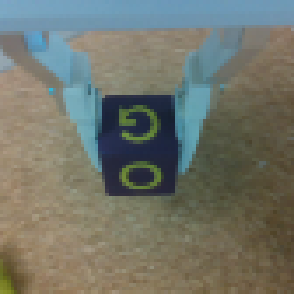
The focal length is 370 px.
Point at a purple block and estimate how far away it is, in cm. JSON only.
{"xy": [138, 145], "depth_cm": 16.9}
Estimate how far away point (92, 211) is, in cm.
25.9
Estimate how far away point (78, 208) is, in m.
0.262
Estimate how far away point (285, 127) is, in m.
0.278
